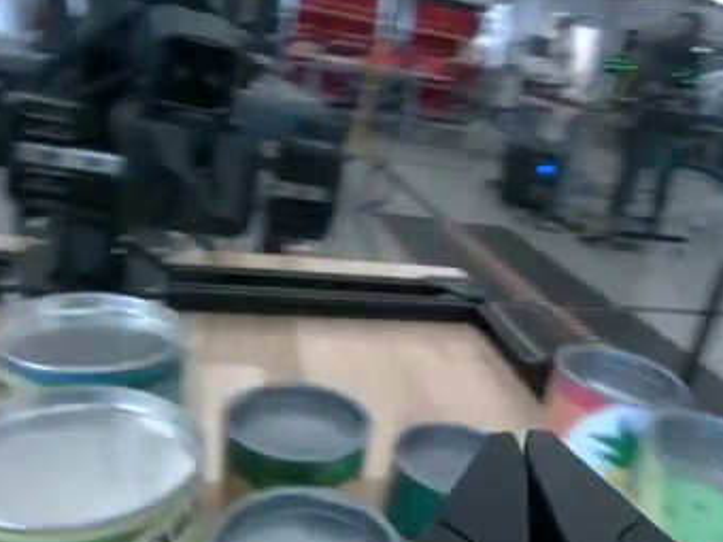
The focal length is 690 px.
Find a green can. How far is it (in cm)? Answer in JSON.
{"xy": [298, 426], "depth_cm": 31.9}
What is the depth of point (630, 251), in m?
3.852
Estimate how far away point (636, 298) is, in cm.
316.2
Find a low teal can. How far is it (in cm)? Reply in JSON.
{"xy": [73, 341], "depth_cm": 24.8}
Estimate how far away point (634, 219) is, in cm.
404.4
